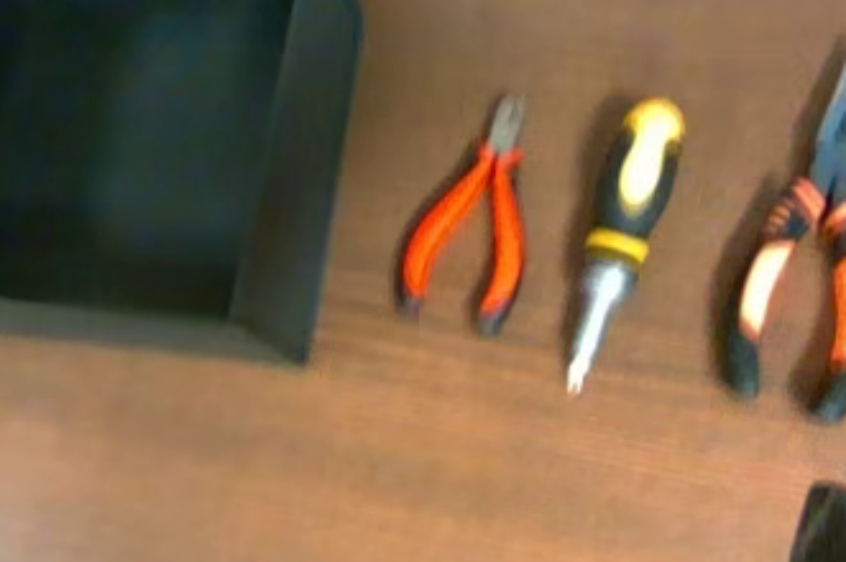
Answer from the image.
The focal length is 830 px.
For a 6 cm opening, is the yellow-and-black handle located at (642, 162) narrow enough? Yes.
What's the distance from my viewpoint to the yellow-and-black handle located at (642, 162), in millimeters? 339 mm.
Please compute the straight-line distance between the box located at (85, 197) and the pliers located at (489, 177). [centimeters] 20.4 cm.
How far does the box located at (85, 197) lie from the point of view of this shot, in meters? 0.422 m.
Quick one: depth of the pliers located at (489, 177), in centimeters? 37.8 cm.
